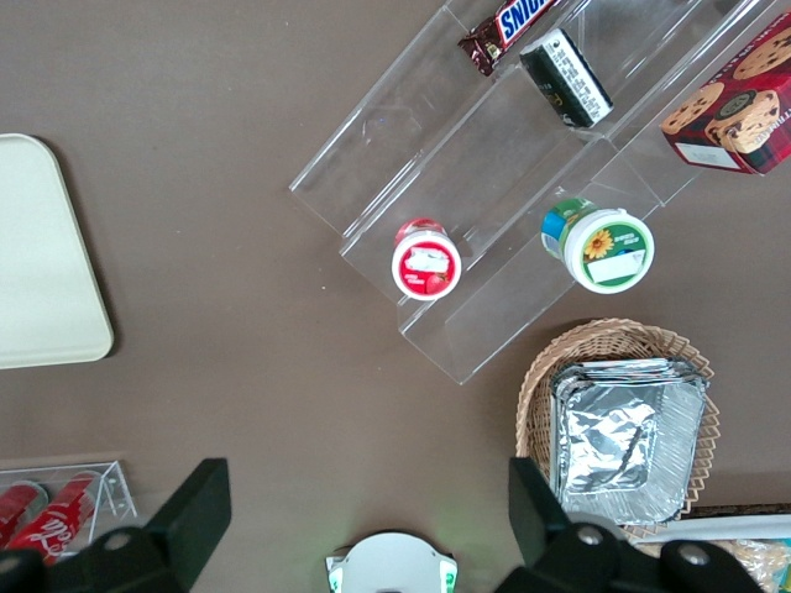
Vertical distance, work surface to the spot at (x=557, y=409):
3.2 inches
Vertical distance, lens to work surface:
21.0 inches
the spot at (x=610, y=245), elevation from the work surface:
9.2 inches
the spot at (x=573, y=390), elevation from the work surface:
3.5 inches
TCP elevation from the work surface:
16.0 inches
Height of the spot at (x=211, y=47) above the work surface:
0.0 inches
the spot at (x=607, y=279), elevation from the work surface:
9.2 inches
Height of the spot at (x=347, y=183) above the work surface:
0.0 inches
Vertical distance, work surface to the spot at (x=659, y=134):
5.9 inches
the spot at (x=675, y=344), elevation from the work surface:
2.1 inches
